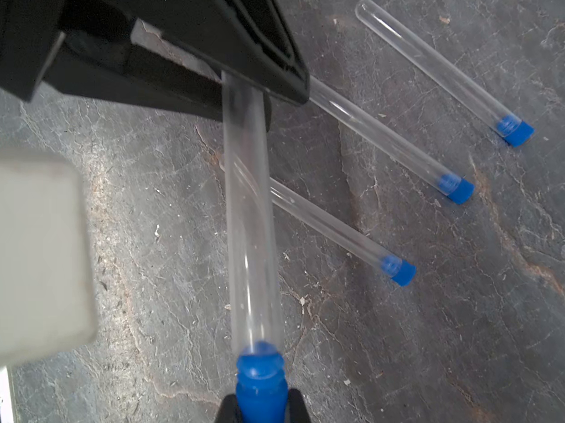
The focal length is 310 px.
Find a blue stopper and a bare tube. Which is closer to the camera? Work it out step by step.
Blue stopper: pixel (263, 389), depth ≈ 8.7 cm
Bare tube: pixel (290, 201), depth ≈ 23.4 cm
Depths: 8.7 < 23.4
Closer: blue stopper
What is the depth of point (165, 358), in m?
0.222
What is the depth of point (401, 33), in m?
0.249
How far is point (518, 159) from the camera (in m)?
0.246
